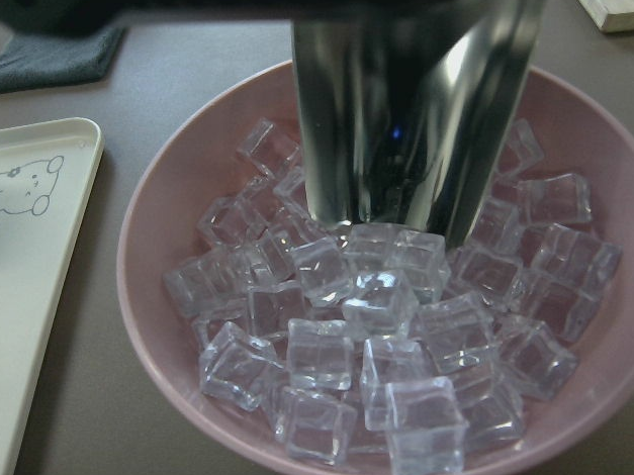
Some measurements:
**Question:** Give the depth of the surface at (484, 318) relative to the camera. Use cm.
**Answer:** The distance from the camera to the surface at (484, 318) is 17.4 cm.

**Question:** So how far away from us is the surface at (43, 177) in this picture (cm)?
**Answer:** Relative to the camera, the surface at (43, 177) sits at a depth of 36.0 cm.

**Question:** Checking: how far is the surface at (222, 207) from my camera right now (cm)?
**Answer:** The image puts the surface at (222, 207) at a depth of 23.3 cm.

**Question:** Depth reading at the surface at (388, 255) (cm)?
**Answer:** The camera sees the surface at (388, 255) at a depth of 18.7 cm.

